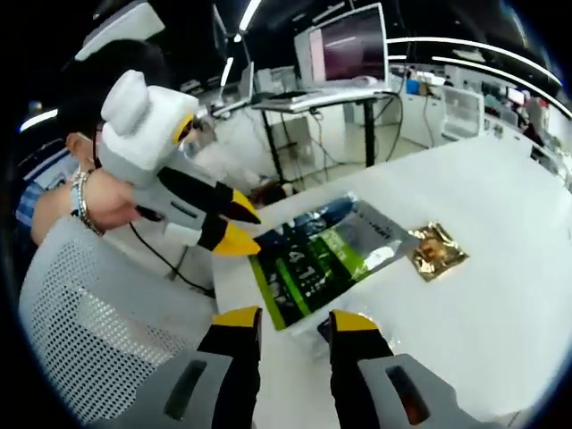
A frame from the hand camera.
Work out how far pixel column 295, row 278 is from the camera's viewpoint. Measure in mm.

The depth is 171 millimeters.

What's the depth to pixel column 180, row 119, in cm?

Estimated at 9.9 centimeters.

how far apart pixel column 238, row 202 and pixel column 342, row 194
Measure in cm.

About 14.6 centimeters, straight-line.

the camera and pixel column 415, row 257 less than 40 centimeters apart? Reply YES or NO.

YES

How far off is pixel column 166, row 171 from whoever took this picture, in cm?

14.3 centimeters from the camera.

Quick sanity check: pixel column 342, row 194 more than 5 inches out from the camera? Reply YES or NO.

YES

